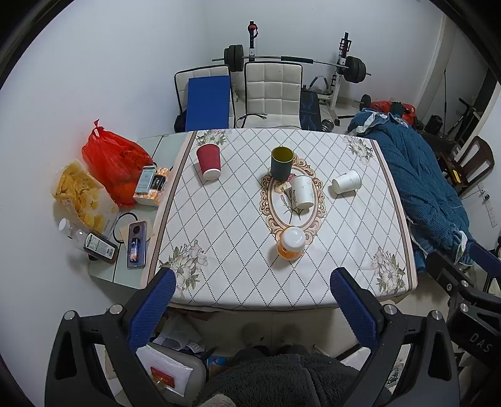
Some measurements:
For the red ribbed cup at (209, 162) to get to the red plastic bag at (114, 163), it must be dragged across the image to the left.
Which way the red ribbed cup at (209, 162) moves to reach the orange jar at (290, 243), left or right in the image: right.
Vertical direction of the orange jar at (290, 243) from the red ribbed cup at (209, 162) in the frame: down
